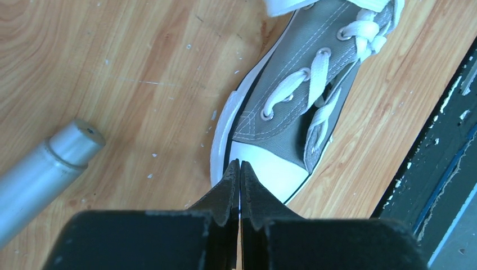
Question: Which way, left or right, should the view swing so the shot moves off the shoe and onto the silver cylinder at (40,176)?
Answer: left

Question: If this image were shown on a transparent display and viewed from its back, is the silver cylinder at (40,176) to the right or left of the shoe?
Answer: right

